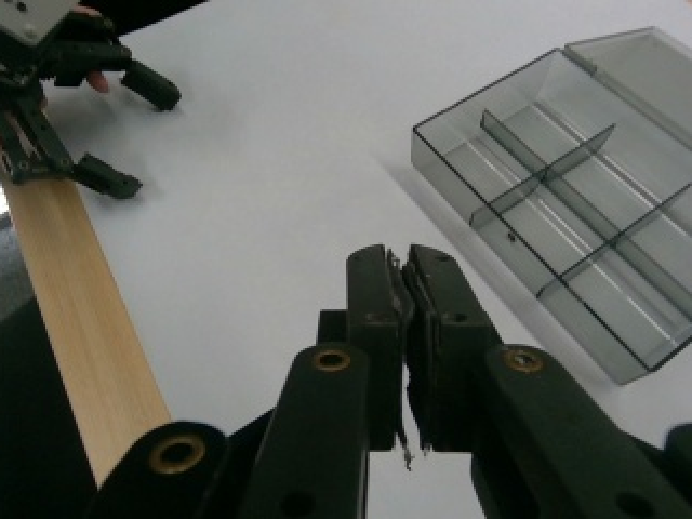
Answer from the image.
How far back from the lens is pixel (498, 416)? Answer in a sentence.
Pixel (498, 416) appears at a camera distance of 6.3 centimeters.
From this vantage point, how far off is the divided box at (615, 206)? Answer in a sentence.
The distance between the lens and the divided box at (615, 206) is 30.0 centimeters.
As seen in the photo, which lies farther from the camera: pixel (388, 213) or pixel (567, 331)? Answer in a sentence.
Comparing how far pixel (388, 213) and pixel (567, 331) are from the camera, the farther is pixel (388, 213).
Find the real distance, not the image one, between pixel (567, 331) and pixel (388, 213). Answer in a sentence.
The vector from pixel (567, 331) to pixel (388, 213) has a length of 13.2 centimeters.
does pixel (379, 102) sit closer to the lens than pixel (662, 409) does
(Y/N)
N.
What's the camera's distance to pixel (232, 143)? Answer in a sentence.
In this image, the depth of pixel (232, 143) is roughly 35.3 centimeters.
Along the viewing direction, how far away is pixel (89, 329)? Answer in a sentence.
Pixel (89, 329) is at a depth of 30.6 centimeters.
